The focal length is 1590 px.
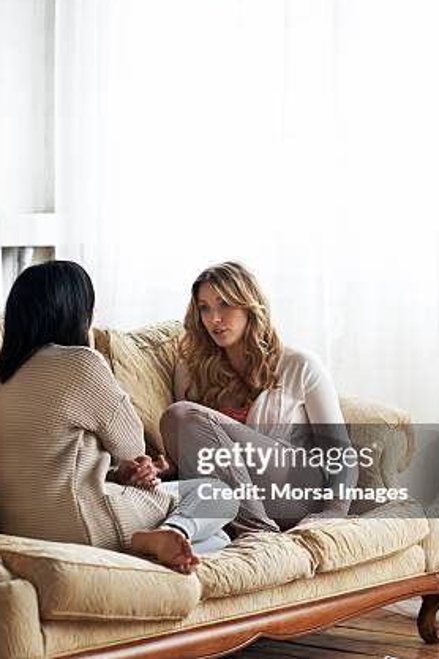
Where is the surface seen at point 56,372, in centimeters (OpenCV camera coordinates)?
(-39, 10, 384)

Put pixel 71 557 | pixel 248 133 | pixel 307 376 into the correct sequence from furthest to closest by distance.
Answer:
1. pixel 248 133
2. pixel 307 376
3. pixel 71 557

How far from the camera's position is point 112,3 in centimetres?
568

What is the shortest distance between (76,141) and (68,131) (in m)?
0.05

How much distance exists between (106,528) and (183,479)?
578 millimetres

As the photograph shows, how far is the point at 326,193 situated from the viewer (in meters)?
5.38

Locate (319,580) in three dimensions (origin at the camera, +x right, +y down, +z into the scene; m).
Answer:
(0.27, 0.68, 4.28)

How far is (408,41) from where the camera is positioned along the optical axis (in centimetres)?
523

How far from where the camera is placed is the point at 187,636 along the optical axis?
3881 mm

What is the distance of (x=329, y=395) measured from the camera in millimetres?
4692

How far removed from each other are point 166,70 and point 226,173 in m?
0.43

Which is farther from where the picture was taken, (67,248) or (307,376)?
(67,248)

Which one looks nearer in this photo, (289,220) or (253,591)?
(253,591)

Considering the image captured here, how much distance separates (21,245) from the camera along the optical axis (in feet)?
18.7

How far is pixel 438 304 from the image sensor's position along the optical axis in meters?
5.21

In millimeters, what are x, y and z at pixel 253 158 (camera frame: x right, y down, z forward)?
(118, -592, 5496)

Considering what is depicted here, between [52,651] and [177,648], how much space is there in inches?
15.9

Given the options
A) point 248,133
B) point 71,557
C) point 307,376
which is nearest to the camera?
point 71,557

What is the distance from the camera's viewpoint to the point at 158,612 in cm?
374

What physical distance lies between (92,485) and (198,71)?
214 cm

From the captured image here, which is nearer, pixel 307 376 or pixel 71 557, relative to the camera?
pixel 71 557

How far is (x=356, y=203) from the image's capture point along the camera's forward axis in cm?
535

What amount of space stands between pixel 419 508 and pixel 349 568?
390mm
